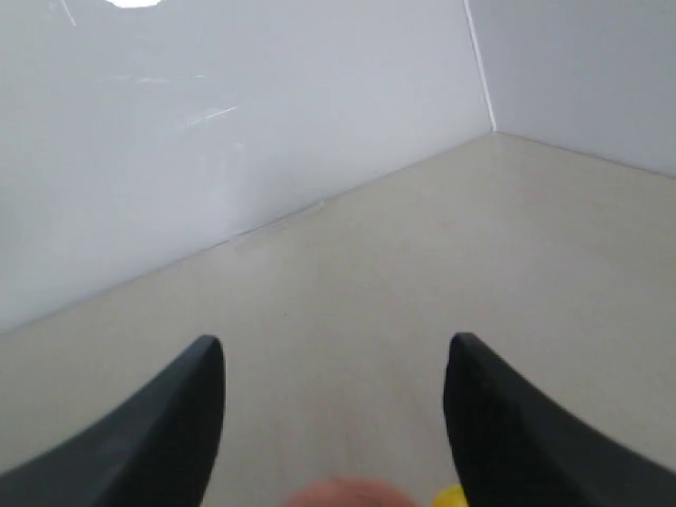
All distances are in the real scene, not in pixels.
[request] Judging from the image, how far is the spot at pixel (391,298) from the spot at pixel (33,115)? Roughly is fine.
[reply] ~16 inches
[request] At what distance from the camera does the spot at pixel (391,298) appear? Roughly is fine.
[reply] ~15 inches
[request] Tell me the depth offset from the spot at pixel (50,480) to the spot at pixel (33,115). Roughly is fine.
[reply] ~18 inches
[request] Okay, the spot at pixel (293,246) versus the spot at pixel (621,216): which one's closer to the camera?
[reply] the spot at pixel (621,216)
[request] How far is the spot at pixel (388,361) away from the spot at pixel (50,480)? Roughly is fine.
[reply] ~10 inches
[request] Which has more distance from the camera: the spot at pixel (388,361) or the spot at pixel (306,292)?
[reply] the spot at pixel (306,292)
